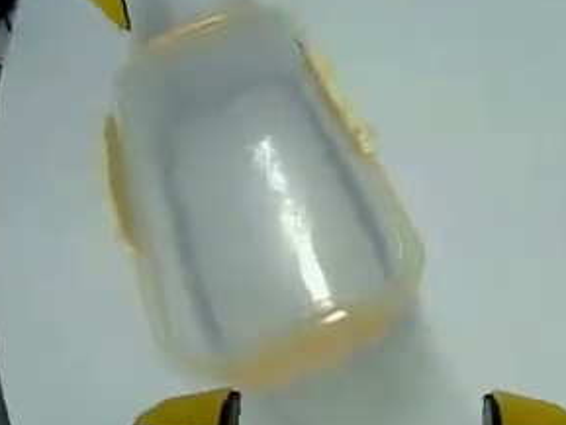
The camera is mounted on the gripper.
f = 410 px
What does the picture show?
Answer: A blurry view from above of a clear rectangular container with yellowish edges on a pale surface.
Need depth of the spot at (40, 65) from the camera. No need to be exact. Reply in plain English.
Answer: Seen from the camera, the spot at (40, 65) lies at a depth of 35 centimeters.
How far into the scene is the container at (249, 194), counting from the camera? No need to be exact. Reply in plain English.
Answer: The container at (249, 194) is at a depth of 25 centimeters.
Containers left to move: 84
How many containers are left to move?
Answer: There are 84 containers left to move.
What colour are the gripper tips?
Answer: Yellow with dark edges
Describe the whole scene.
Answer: A see-through rectangular container with rounded corners and yellow-orange parts along its sides sits at a tilt on a plain pale surface. A bright streak of light reflects off its middle, and the image is blurred. Yellow gripper tips with dark edges show at the bottom of the view.
